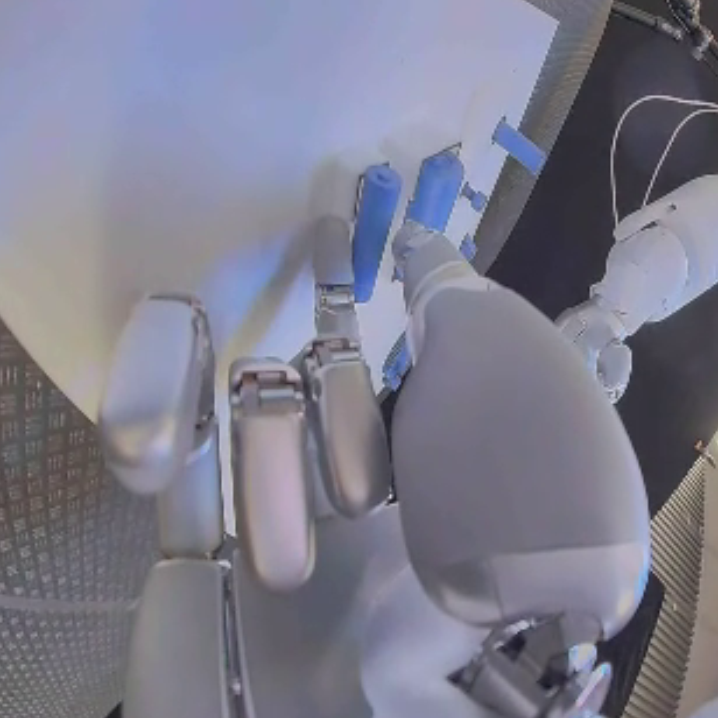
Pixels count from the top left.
camera-to-spot at column 297, row 252 distance - 0.128m
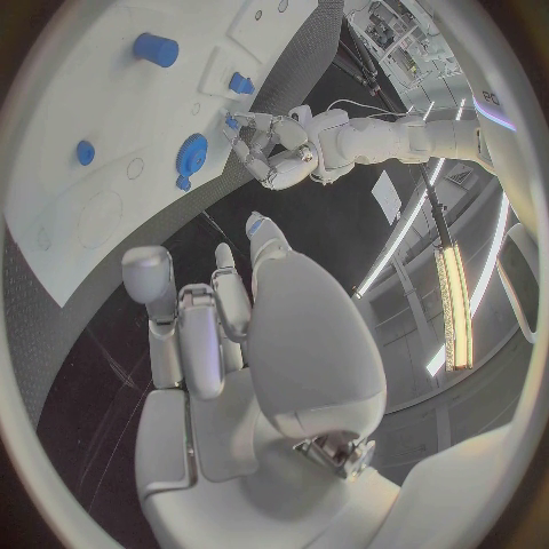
camera-to-spot at column 380, row 184 distance - 0.884m
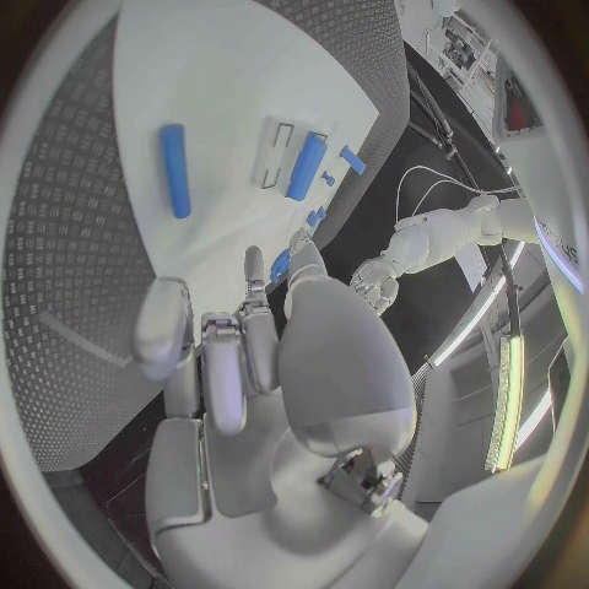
camera-to-spot at column 274, row 274 distance - 0.373m
